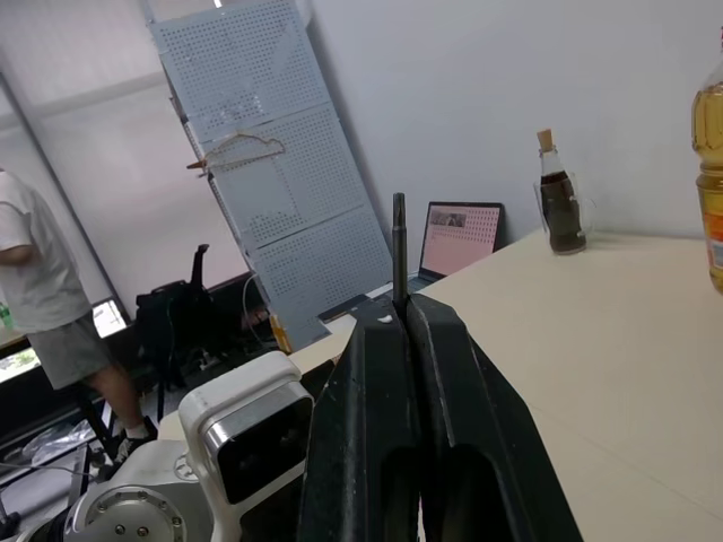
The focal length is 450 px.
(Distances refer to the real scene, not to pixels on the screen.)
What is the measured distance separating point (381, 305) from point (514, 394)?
1.22 inches

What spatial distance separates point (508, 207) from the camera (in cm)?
96.1

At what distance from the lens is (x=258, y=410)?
6.35 inches

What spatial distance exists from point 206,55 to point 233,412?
1.493 meters

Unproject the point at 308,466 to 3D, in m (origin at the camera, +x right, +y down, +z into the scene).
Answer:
(-0.006, 0.027, 0.062)

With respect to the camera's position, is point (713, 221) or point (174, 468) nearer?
point (174, 468)

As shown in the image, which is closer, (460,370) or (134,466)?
(460,370)

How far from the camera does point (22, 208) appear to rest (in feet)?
5.286

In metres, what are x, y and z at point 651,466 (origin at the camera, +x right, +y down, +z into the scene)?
(0.218, 0.143, 0.325)

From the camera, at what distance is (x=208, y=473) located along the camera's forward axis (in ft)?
0.521

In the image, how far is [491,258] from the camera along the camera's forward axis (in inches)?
33.02

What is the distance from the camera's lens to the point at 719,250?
467 mm

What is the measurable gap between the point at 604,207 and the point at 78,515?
80.8 centimetres

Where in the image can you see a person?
(44, 294)

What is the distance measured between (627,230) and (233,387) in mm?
756

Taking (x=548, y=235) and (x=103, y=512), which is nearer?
(x=103, y=512)

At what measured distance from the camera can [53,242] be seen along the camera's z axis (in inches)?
67.32

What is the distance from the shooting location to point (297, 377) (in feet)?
0.584
